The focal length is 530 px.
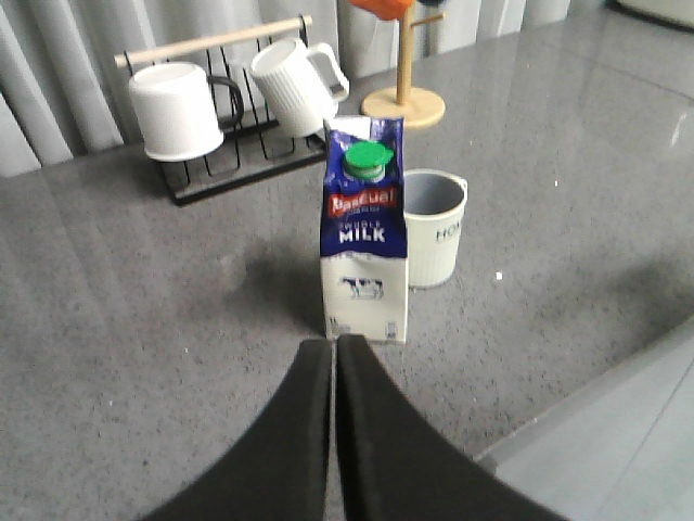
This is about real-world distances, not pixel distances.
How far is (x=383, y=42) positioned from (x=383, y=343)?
0.622 meters

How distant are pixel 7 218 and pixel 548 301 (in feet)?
2.120

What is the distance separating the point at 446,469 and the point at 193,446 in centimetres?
40.8

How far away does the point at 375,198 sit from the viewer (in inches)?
15.47

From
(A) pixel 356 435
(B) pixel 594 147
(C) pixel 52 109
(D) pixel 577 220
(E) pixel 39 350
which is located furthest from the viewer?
(C) pixel 52 109

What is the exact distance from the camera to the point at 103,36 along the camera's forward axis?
29.38 inches

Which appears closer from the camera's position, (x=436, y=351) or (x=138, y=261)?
(x=436, y=351)

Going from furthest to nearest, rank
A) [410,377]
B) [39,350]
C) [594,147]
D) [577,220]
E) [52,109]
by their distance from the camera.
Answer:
[52,109] > [594,147] > [577,220] > [39,350] > [410,377]

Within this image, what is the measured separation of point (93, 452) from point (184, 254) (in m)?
0.236

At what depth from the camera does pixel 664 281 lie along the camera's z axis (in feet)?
1.693

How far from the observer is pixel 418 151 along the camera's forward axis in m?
0.742

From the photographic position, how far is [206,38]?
640mm

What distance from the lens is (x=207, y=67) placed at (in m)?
0.683

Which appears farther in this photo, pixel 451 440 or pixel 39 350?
pixel 39 350

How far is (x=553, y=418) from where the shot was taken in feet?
1.401

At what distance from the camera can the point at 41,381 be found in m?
0.481

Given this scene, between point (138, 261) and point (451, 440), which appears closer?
point (451, 440)

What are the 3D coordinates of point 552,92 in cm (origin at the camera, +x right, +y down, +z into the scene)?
(31.9, -22.4, 83.5)

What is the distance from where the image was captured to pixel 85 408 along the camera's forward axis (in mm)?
457

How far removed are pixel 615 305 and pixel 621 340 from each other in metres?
0.041

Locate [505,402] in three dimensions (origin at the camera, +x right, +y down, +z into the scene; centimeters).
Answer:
(13.0, 13.6, 44.0)

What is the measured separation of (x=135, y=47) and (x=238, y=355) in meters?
0.504

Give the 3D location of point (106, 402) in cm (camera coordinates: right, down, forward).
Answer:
(-20.7, 14.2, 46.1)
